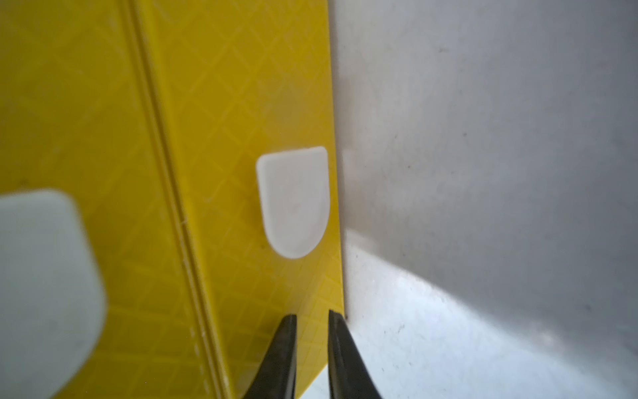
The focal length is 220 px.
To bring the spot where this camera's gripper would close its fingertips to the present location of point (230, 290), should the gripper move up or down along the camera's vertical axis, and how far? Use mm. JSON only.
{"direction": "up", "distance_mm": 21}

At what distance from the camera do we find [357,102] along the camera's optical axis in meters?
0.100

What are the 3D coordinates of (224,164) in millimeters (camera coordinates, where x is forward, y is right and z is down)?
(68, -27, -10)

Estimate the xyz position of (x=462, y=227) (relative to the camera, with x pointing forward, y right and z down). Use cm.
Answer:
(8.2, 5.5, 1.0)

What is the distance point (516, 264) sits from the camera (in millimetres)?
73

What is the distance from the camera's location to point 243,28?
6.5cm

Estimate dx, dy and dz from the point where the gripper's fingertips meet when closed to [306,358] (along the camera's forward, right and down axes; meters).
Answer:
(0.016, -0.003, 0.023)

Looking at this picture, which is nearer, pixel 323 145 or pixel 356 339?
pixel 323 145

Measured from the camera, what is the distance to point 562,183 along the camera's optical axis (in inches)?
2.46

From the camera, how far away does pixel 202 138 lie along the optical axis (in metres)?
0.061

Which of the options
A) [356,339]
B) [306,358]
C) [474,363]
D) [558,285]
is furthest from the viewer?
[356,339]

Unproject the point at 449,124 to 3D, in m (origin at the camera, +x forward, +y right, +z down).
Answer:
(0.078, 0.048, -0.025)

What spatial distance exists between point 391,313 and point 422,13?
119mm

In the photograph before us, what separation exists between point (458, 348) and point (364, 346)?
0.180 feet

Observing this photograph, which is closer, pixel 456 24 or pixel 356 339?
pixel 456 24

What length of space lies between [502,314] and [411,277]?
32mm

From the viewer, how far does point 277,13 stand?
73 mm

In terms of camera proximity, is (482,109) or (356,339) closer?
(482,109)

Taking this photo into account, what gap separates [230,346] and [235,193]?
5.2 cm

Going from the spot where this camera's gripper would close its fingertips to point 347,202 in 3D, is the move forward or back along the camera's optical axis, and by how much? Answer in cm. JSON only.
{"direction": "forward", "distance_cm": 2.2}

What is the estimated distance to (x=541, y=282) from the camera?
0.230ft

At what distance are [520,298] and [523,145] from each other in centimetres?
4.7

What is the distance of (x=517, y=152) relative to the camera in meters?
0.067

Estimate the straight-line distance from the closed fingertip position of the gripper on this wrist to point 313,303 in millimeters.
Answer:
15

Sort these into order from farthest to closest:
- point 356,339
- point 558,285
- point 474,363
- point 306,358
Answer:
point 356,339
point 306,358
point 474,363
point 558,285

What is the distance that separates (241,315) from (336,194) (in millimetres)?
66

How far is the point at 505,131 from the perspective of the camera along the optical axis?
6.8cm
